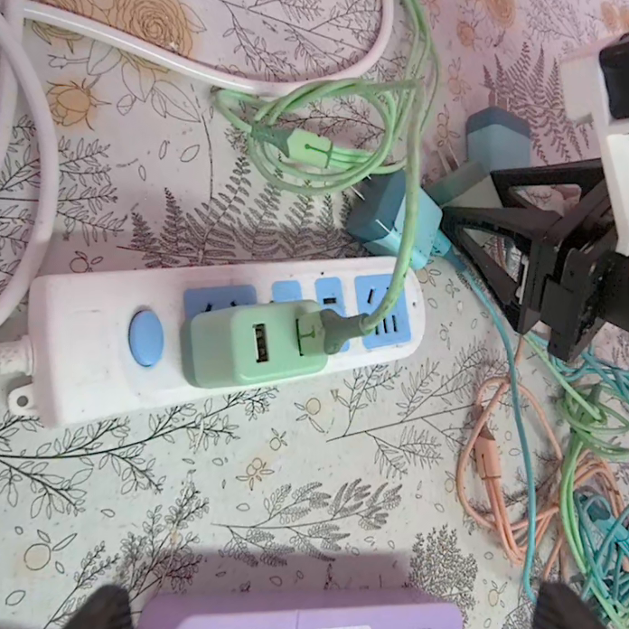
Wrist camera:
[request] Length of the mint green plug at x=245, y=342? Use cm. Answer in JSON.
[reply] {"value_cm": 4.7}
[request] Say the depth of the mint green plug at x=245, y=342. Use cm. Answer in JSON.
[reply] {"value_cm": 20.6}
